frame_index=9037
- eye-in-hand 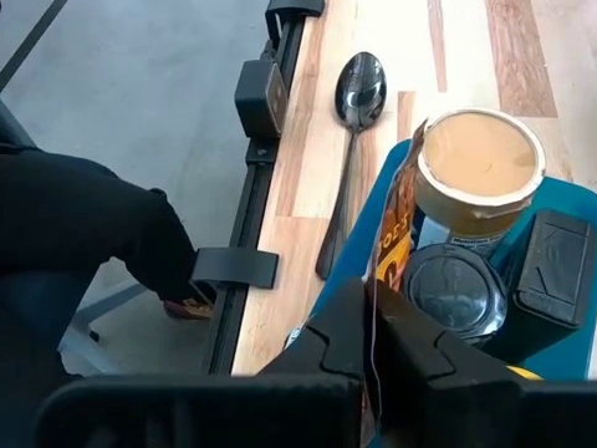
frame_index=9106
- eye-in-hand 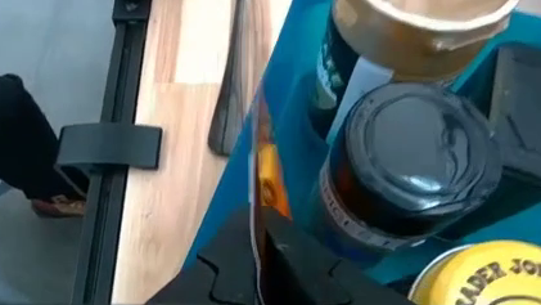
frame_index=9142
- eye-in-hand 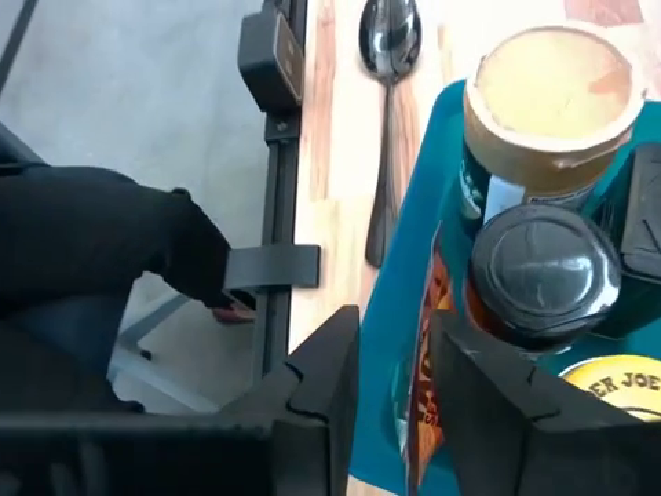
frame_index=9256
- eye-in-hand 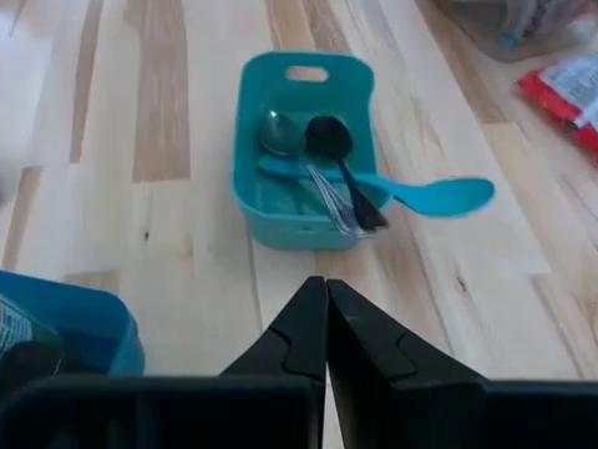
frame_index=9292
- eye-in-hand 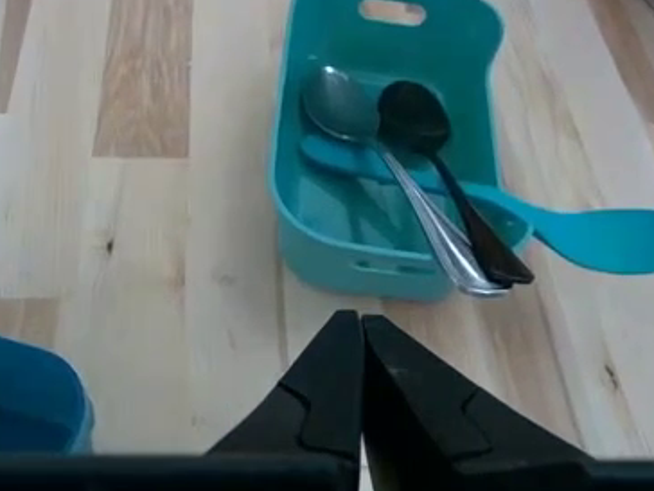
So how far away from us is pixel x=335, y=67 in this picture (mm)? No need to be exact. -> Approx. 322 mm
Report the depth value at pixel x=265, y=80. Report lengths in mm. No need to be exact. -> Approx. 322 mm
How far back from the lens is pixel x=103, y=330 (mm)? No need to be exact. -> Approx. 241 mm
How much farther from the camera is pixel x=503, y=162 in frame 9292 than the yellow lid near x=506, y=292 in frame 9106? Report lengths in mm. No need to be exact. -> 215 mm
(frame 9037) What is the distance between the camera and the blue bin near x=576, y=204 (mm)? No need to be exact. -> Approx. 218 mm
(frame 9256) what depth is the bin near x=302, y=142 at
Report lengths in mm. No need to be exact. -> Approx. 335 mm
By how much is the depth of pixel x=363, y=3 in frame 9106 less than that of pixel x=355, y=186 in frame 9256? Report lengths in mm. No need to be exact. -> 130 mm
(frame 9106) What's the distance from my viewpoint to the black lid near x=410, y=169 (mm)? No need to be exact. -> Approx. 121 mm
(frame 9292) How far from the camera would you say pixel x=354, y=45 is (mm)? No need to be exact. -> Approx. 315 mm
